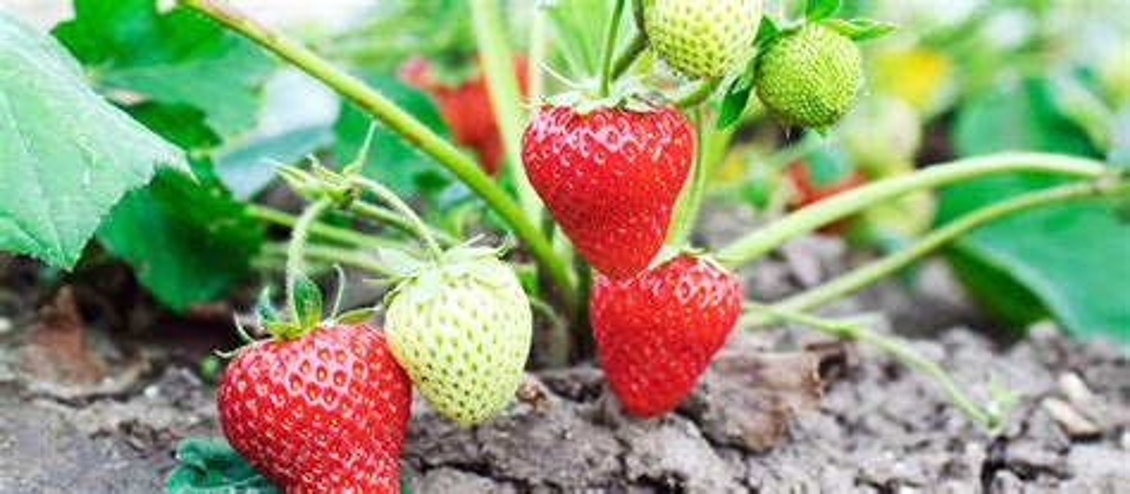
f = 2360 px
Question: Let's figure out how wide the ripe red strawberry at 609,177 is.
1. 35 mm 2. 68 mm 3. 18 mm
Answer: 1

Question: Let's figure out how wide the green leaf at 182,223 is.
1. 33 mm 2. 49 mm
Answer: 2

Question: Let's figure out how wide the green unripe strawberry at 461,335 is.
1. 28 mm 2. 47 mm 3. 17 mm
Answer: 1

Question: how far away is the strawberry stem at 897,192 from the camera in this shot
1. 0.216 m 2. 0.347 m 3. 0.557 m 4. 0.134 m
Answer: 3

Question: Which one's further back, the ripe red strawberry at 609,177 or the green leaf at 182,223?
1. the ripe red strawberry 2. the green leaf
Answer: 2

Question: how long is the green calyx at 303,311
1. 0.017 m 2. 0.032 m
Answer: 2

